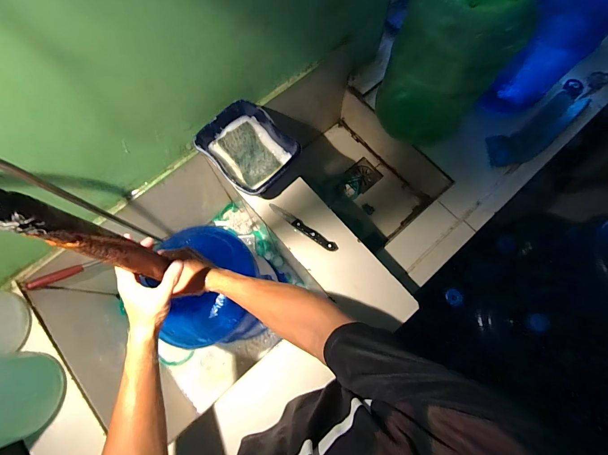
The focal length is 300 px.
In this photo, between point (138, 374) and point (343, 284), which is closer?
point (138, 374)

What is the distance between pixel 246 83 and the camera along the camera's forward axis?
2.337 ft

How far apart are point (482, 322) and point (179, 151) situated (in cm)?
113.2

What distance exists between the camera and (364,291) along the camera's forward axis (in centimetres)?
65.5

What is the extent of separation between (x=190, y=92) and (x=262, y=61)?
182 millimetres

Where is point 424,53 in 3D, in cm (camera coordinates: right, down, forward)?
(29.8, -43.3, 74.9)

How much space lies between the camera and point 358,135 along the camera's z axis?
114.9 cm

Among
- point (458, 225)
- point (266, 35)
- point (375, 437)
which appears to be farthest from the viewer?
point (458, 225)

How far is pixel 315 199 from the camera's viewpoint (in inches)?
27.79

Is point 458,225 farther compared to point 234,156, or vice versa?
point 458,225

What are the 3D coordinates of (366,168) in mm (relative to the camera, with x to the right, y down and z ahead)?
(236, -222, 1142)

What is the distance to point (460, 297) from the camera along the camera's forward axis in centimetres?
102.6

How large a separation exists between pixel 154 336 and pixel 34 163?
15.52 inches

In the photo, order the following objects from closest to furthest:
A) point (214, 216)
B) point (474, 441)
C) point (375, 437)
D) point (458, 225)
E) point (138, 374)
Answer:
point (474, 441), point (375, 437), point (138, 374), point (458, 225), point (214, 216)

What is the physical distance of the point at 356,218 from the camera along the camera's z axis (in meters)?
1.053

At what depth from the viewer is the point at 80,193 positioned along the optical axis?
63.7 centimetres

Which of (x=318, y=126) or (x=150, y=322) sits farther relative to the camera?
(x=318, y=126)

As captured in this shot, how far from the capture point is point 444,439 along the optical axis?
22.4 cm

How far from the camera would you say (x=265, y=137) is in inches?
28.12

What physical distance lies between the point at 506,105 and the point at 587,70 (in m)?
0.347

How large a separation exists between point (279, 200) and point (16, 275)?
593mm

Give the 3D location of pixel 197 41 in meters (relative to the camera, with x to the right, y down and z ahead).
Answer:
(-0.203, -0.355, 0.578)

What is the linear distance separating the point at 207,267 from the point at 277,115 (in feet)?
1.682
